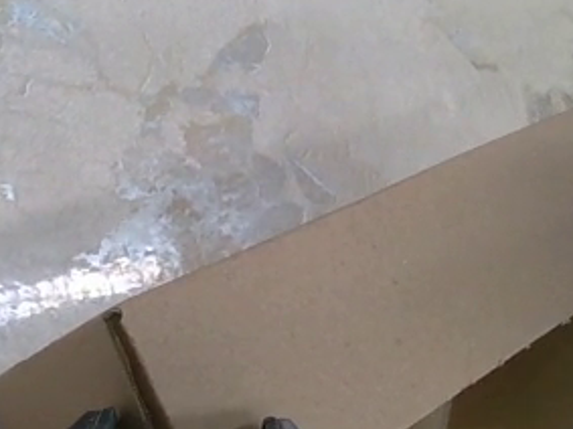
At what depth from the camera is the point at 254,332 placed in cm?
15.1

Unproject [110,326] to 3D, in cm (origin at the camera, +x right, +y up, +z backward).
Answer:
(-3.1, -2.0, -13.7)

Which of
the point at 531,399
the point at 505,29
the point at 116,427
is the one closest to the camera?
the point at 116,427

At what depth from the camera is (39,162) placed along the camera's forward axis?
23.5cm

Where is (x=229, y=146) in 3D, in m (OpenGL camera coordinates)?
(-0.020, 0.023, -0.278)

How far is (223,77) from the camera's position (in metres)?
0.284

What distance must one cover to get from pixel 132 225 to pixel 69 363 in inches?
3.75

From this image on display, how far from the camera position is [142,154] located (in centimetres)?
25.6

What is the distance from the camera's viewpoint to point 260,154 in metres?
0.284

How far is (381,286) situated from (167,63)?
13.5cm

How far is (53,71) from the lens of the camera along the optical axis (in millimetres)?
246

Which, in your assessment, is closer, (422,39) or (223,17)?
(223,17)

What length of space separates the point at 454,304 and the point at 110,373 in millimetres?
81

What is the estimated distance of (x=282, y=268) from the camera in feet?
0.521

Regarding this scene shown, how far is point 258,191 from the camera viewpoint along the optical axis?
280 millimetres

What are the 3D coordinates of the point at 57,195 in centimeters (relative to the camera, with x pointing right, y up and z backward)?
(-6.9, 0.6, -23.5)

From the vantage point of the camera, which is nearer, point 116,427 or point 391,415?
point 116,427

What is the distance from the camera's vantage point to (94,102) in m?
0.251

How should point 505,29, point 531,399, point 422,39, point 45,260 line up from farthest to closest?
point 505,29 → point 422,39 → point 531,399 → point 45,260

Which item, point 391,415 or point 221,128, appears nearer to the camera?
point 391,415

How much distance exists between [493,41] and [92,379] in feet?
0.954

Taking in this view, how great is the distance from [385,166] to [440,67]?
6.3 centimetres

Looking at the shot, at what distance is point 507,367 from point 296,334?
150 mm
